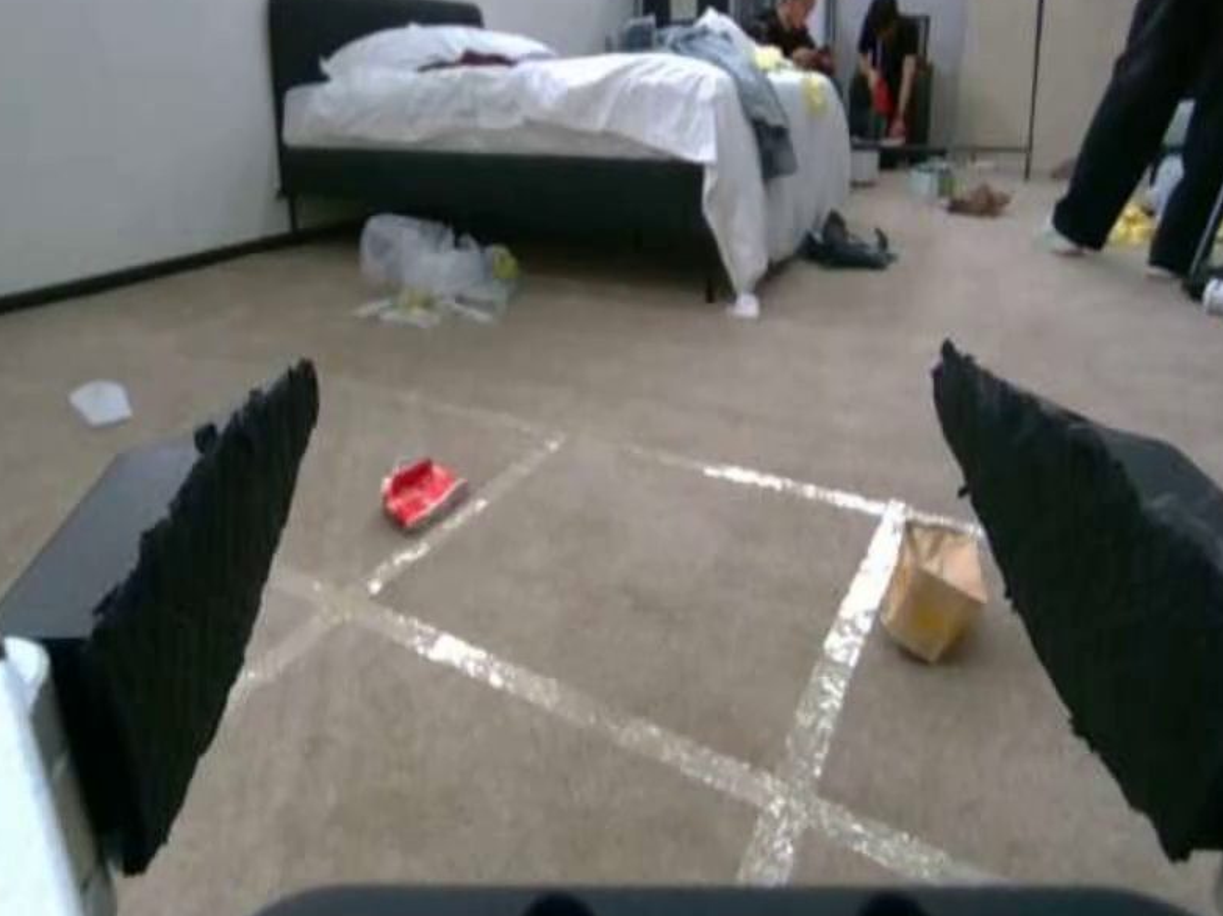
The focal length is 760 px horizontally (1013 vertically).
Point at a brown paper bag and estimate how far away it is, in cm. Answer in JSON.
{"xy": [936, 599], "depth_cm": 90.2}
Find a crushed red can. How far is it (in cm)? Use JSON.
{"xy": [424, 490], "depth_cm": 124.8}
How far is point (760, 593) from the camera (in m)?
1.041
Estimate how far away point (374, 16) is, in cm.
351.4
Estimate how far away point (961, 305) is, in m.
2.298
